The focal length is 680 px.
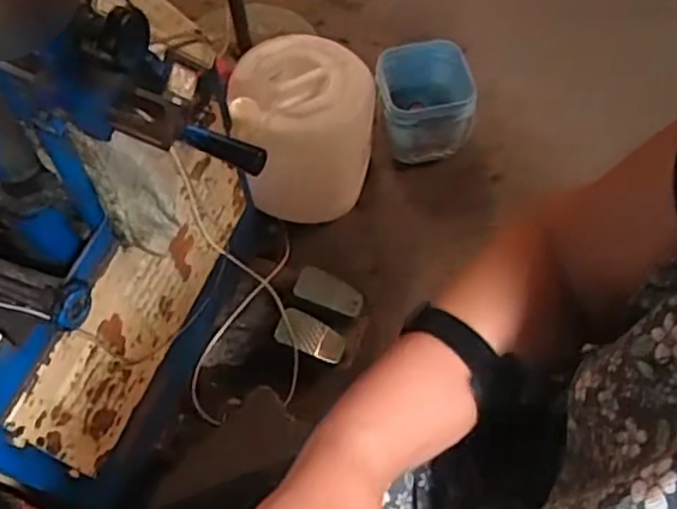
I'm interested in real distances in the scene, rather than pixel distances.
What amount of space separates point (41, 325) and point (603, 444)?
2.285 feet

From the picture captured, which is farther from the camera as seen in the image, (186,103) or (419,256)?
(419,256)

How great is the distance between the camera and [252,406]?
1.200 metres

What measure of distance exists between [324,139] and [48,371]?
0.751m

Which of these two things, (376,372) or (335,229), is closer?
(376,372)

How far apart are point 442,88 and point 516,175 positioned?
1.049 ft

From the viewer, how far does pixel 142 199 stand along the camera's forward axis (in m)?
0.945

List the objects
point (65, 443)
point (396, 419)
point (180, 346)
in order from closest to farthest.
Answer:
point (396, 419)
point (65, 443)
point (180, 346)

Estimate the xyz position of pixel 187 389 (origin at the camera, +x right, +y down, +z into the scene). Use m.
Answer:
(-0.311, 0.279, 1.400)

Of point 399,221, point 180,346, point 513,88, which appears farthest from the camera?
point 513,88

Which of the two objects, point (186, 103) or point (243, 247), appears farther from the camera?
point (243, 247)

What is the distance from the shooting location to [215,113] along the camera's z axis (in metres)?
1.101

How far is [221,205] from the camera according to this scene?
1.239 metres

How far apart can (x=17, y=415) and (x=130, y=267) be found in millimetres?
247

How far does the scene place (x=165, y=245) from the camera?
96.9cm

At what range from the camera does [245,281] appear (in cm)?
141.9

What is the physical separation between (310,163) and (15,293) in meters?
0.745

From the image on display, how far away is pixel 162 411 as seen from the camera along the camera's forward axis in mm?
1367

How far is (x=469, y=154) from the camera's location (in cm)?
170.3

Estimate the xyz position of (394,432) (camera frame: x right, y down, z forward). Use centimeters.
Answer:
(2.9, 9.1, 34.7)

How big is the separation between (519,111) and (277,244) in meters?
0.771

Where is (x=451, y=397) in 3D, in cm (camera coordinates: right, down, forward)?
(6.3, 7.9, 37.5)

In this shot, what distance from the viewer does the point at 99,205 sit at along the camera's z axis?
90.2cm
